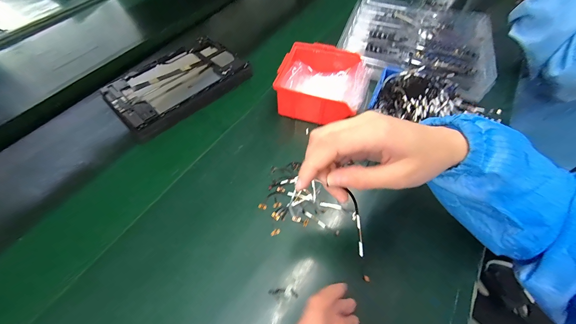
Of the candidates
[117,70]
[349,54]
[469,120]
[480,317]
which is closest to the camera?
[469,120]

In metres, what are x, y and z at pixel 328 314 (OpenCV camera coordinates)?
(0.031, 0.117, 0.185)

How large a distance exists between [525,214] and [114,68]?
52.38 inches

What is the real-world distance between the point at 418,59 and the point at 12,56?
1.172 metres

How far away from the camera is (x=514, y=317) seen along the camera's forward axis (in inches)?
18.76

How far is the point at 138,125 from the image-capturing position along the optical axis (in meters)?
0.392

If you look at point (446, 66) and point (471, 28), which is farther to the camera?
point (471, 28)

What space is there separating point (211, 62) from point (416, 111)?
38.4 centimetres

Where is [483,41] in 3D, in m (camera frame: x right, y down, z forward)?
(0.369, -0.228, 0.457)

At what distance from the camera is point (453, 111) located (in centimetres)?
33.6

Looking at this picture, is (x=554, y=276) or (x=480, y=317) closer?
(x=554, y=276)

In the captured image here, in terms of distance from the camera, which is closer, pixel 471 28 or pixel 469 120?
pixel 469 120

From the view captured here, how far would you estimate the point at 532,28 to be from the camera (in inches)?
16.25

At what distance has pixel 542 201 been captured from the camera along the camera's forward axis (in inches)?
8.38

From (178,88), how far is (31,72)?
78.2cm

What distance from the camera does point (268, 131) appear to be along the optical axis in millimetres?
435

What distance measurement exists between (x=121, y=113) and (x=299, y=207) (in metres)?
0.336

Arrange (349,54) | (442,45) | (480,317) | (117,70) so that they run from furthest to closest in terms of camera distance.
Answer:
(117,70)
(480,317)
(442,45)
(349,54)

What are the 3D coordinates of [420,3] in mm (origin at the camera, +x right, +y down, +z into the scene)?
(332, -397, 605)

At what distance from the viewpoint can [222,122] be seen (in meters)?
0.416

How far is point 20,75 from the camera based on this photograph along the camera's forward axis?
2.611 ft

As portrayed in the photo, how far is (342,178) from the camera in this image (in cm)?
18.8

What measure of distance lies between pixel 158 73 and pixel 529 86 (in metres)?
0.760
